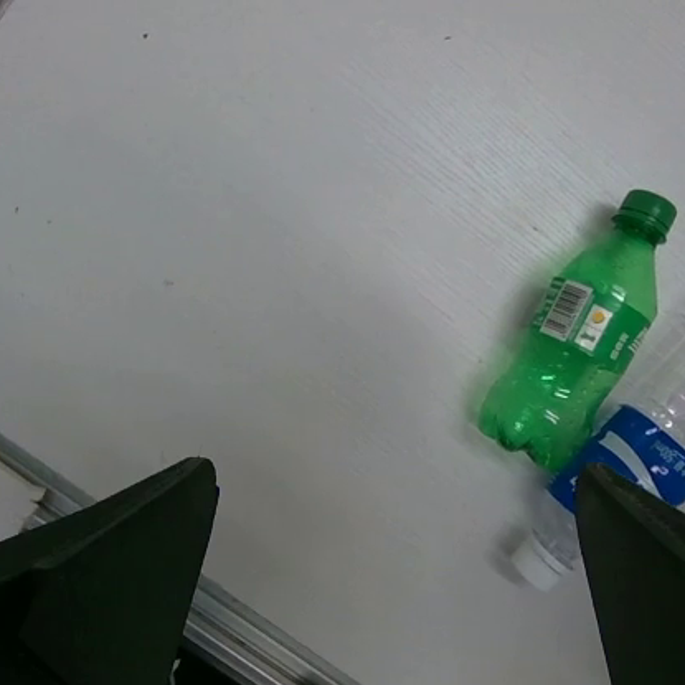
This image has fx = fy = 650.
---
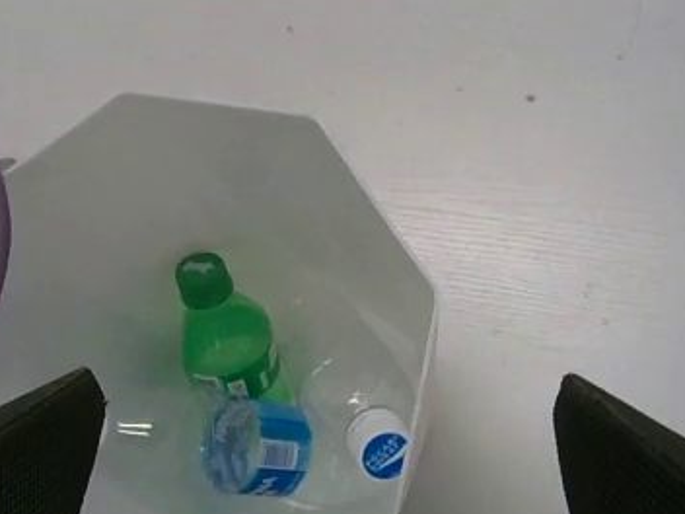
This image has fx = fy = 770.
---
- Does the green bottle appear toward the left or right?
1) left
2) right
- 1)
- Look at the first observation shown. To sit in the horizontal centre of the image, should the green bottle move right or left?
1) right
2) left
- 2)
